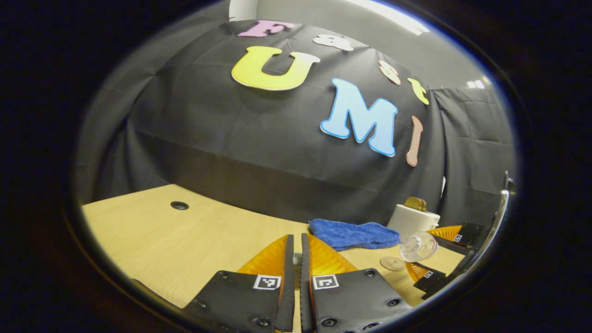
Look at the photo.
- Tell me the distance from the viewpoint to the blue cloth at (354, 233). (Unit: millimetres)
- Roughly 411 mm from the viewpoint.
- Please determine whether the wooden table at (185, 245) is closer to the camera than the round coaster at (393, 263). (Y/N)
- Y.
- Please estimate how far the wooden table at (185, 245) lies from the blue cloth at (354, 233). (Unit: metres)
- 0.463 m
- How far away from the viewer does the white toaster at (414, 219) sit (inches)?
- Its depth is about 16.7 in.
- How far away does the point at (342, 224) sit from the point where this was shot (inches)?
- 19.3 in or so.
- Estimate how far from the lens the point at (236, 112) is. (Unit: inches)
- It's 18.9 in away.
